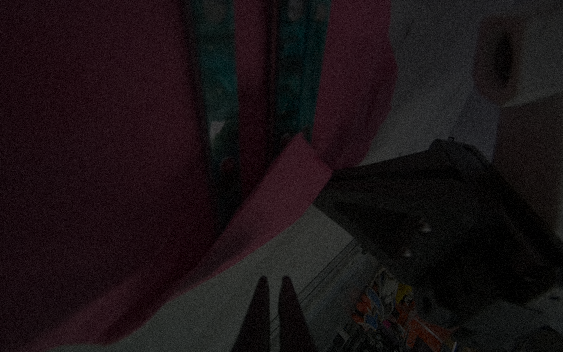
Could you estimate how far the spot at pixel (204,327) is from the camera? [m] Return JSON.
{"estimate_m": 0.141}
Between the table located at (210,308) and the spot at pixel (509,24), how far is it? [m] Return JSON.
{"estimate_m": 0.194}
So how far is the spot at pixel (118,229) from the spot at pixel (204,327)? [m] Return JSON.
{"estimate_m": 0.104}
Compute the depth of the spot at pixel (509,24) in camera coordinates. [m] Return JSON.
{"estimate_m": 0.079}
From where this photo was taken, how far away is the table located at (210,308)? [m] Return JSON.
{"estimate_m": 0.135}
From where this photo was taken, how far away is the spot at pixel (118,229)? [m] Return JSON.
{"estimate_m": 0.070}
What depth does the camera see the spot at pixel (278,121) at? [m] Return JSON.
{"estimate_m": 0.087}
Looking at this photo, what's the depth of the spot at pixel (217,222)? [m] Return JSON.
{"estimate_m": 0.095}
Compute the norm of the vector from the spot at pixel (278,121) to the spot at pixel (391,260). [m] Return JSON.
{"estimate_m": 0.108}
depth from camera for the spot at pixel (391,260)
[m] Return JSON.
{"estimate_m": 0.132}
